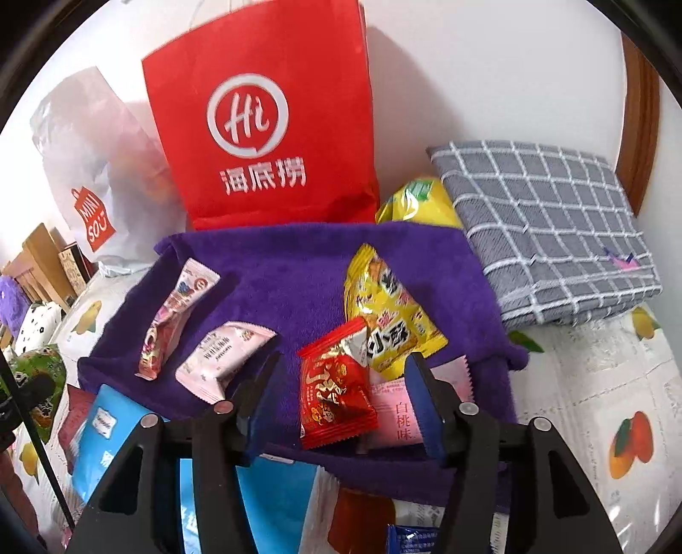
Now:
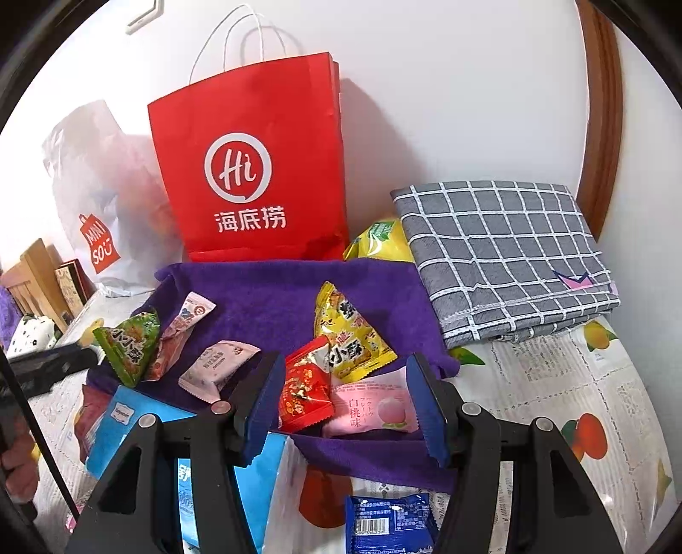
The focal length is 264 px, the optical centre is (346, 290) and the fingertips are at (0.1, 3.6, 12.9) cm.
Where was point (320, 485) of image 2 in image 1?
[355, 512]
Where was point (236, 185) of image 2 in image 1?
[245, 136]
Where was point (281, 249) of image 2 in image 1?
[301, 210]
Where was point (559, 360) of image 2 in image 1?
[613, 349]
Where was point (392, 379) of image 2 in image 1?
[449, 372]
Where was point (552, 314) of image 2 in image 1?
[609, 296]
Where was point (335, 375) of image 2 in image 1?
[374, 368]
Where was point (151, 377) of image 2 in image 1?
[144, 373]
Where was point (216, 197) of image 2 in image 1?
[221, 152]
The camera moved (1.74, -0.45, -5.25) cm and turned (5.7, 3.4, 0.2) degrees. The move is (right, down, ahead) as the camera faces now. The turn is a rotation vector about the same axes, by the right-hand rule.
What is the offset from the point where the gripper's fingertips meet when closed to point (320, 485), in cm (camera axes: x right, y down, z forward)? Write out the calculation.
Match in image 1: (355, 512)
Lens distortion: too large to triangulate
Estimated depth: about 14.8 cm
Right of the camera: about -1.8 cm
Down from the camera: about 13.7 cm
From the fingertips = (right, down, depth) - fingertips = (-1.8, 13.7, 14.8) - (0.1, 3.6, 12.9) = (-1.9, 10.1, 1.9) cm
Between the fingers? no
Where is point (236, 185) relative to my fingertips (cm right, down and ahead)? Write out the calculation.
Match in image 1: (245, 136)
Lens distortion: too large to triangulate
Estimated depth: about 26.5 cm
Right of the camera: about -12.5 cm
Down from the camera: about -11.9 cm
From the fingertips = (right, down, depth) - fingertips = (-12.5, -11.9, 26.5) - (0.1, 3.6, 12.9) = (-12.6, -15.5, 13.6) cm
Between the fingers? no
